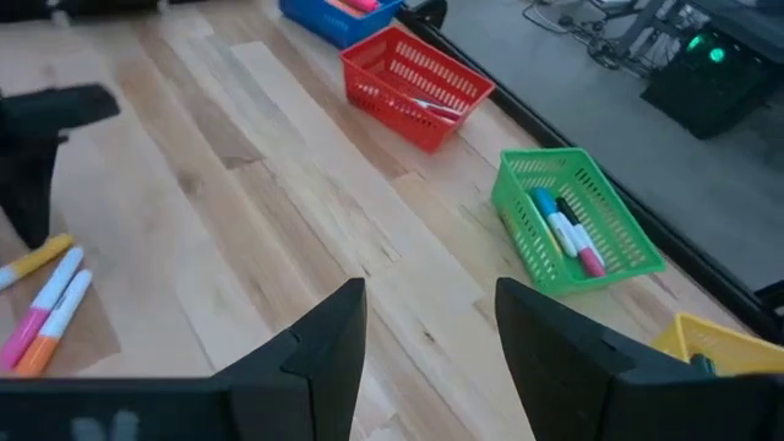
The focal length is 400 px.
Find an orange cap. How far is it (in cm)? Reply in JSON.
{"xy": [31, 366], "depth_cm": 24.6}
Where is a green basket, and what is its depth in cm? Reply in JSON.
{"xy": [556, 169], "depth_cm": 44.0}
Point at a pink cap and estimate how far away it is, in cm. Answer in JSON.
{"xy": [31, 324], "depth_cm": 25.7}
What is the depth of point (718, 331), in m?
0.33
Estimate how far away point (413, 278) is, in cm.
35.5
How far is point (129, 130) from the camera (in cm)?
37.6
